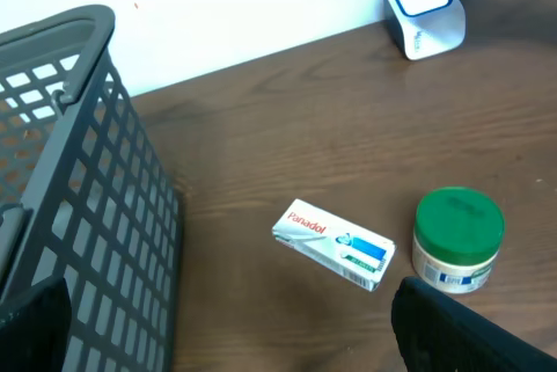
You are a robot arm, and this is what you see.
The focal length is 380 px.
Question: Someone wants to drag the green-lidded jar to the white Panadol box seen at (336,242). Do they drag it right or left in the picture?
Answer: left

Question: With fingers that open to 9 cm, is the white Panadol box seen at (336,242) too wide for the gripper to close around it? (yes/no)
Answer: no

